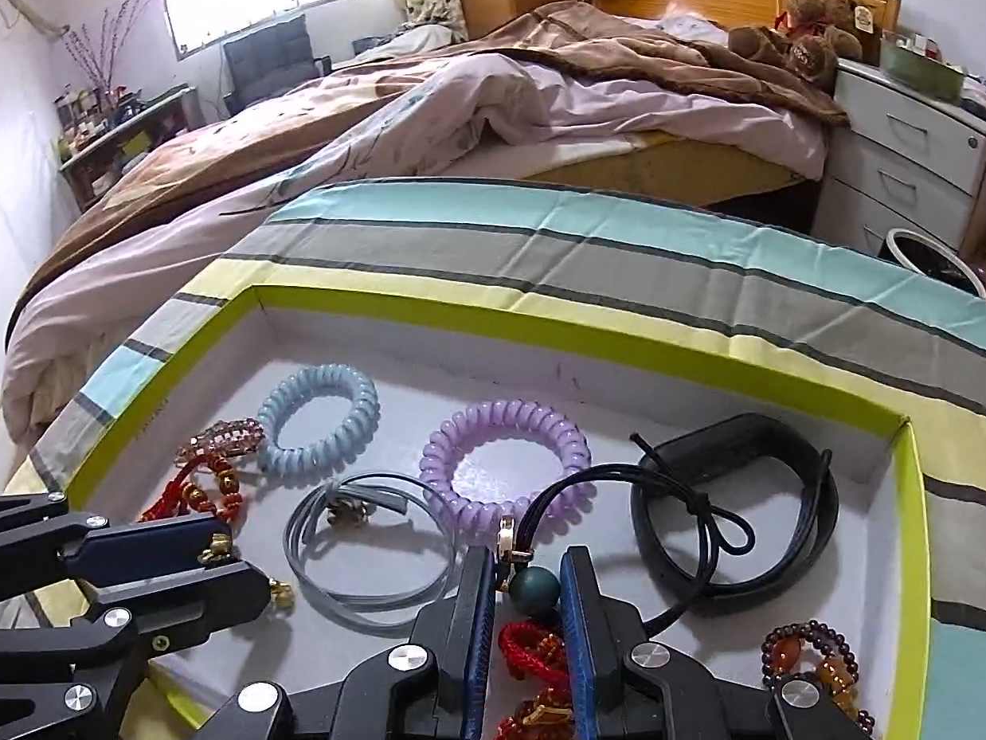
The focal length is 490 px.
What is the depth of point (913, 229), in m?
0.74
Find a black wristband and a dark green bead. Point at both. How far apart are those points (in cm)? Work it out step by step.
Black wristband: pixel (734, 510), depth ≈ 14.1 cm
Dark green bead: pixel (534, 592), depth ≈ 11.9 cm
Gap across the image ≈ 6.5 cm
Depth gap = 14.1 − 11.9 = 2.2 cm
Total distance = √(gap across the image² + depth gap²) = √(6.5² + 2.2²) = 6.9 cm
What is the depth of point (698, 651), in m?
0.12
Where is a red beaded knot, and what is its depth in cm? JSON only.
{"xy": [530, 651], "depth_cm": 11.1}
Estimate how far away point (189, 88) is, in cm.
159.3
